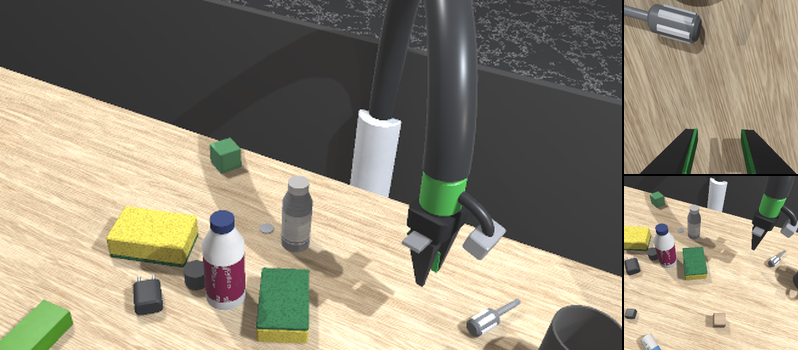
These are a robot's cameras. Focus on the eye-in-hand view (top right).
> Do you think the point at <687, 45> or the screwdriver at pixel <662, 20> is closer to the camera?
The screwdriver at pixel <662, 20>.
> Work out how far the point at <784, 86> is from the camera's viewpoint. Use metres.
0.165 m.
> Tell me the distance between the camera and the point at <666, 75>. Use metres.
0.172 m.
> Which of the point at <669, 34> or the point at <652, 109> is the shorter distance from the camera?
The point at <669, 34>.
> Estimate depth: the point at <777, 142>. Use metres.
0.180 m.
